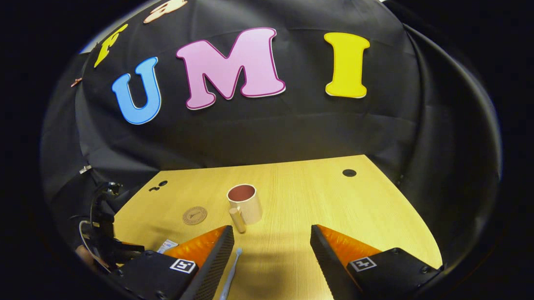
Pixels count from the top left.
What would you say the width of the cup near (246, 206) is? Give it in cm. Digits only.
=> 6.9
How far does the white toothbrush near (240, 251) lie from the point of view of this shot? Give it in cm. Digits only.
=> 29.7
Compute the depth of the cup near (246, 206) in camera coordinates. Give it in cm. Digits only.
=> 34.9
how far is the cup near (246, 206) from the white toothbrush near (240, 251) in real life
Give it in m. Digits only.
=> 0.126
